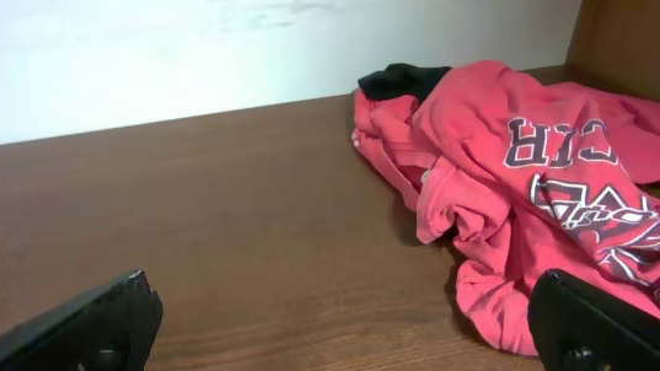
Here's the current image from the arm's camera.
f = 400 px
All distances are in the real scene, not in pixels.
As the crow flies, pixel x=604, y=231 to pixel x=578, y=284 is twenty-one centimetres.
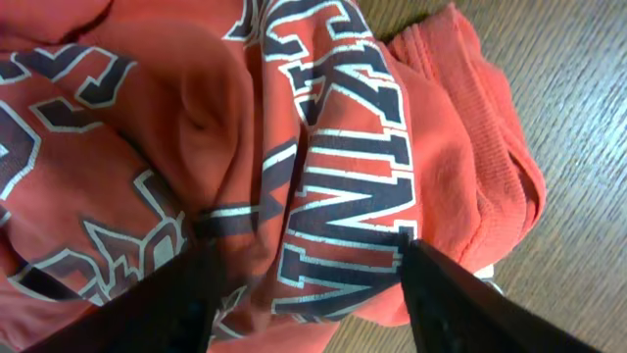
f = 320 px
As the crow flies, pixel x=380, y=137 to pixel x=444, y=188 is four centimetres.
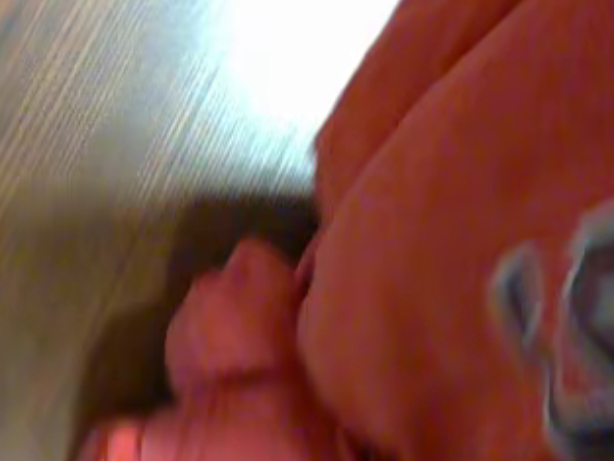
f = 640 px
As the crow flies, pixel x=218, y=63 to pixel x=493, y=275 is eighteen centimetres.
